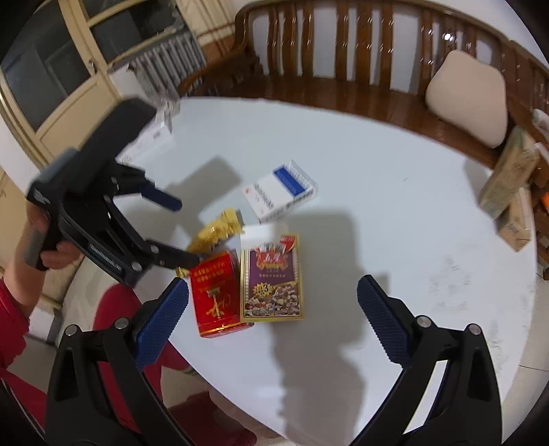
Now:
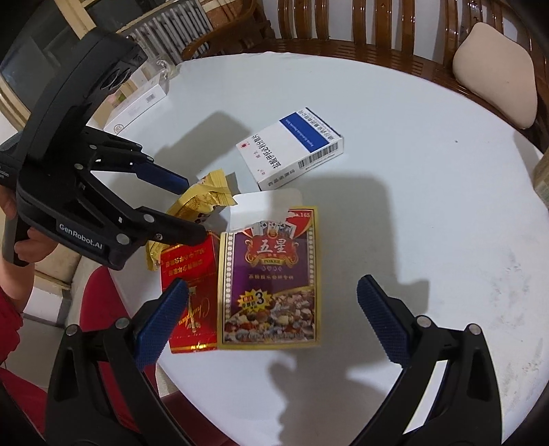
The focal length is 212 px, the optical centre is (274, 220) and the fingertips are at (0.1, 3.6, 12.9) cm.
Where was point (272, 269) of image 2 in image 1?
[272, 271]
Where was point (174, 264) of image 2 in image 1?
[202, 274]
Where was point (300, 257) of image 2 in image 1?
[289, 264]
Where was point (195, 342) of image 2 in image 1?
[220, 325]
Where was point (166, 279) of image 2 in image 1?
[194, 284]
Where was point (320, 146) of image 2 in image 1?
[301, 191]
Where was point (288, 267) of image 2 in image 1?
[281, 270]
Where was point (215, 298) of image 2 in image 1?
[237, 291]
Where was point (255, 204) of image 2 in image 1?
[257, 233]
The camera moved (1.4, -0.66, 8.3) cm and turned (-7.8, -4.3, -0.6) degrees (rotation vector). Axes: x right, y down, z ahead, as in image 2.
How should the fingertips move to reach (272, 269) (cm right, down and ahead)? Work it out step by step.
Match in image 1: (272, 271)
Lens distortion: small
With the camera's turn undone = (272, 271) rotated by (7.8, 4.3, 0.6) degrees = (287, 241)
Parallax in y = 241 - 269 = -28 px
Pixels from centre = 241 - 220 = 21 px
Depth = (focal length * move down - pixels from centre * move ahead) / parallax = (212 * (-0.66) - 21 * 8.3) / (-28) = (-139.92 - 174.3) / (-28) = -314.22 / (-28) = 11.2 cm
Right of the camera = (x - centre x) * depth / focal length = (272 - 274) * 11.2 / 212 = -0.1 cm
Down from the camera = (y - centre y) * depth / focal length = (269 - 220) * 11.2 / 212 = 2.6 cm
From the fingertips = (right, down, depth) - fingertips = (-0.1, 2.6, 11.2) - (0.1, 3.6, 12.9) = (-0.2, -1.0, -1.7) cm
Is that point where the fingertips would close? maybe
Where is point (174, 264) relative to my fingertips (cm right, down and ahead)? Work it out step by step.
Match in image 1: (202, 274)
Lens distortion: small
With the camera's turn undone = (202, 274) rotated by (7.8, 4.3, 0.6) degrees = (220, 243)
Parallax in x = 220 - 174 = 46 px
Pixels from centre = 220 - 274 = -54 px
Depth = (focal length * move right - pixels from centre * move ahead) / parallax = (212 * 1.4 - (-54) * 8.3) / 46 = (296.8 - (-448.2)) / 46 = 745 / 46 = 16.2 cm
Right of the camera: about -8.5 cm
Down from the camera: about 3.8 cm
From the fingertips = (right, down, depth) - fingertips = (-8.5, 3.8, 16.2) - (0.1, 3.6, 12.9) = (-8.6, 0.2, 3.3) cm
Is that point where the fingertips would close? no
